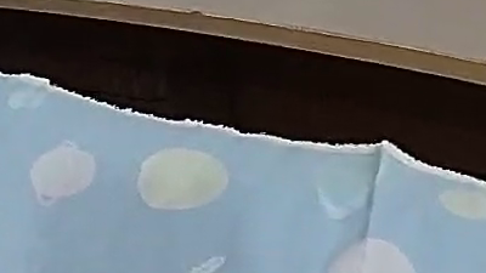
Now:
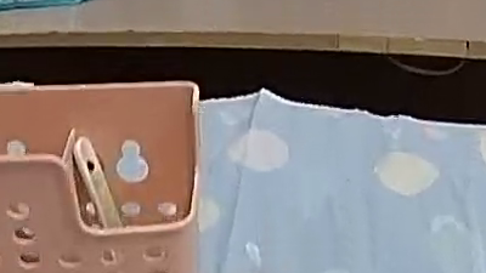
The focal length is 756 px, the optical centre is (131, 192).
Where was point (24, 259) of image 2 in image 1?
out of view
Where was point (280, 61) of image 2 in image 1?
[406, 81]
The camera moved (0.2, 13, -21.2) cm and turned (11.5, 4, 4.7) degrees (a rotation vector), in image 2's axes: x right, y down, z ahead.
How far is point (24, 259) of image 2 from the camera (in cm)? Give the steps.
Match in image 1: out of view, so can't triangulate
Estimated depth ≈ 34.5 cm
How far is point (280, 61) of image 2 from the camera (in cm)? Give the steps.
Match in image 1: (406, 81)
Lens distortion: too large to triangulate
Estimated depth ≈ 68.0 cm
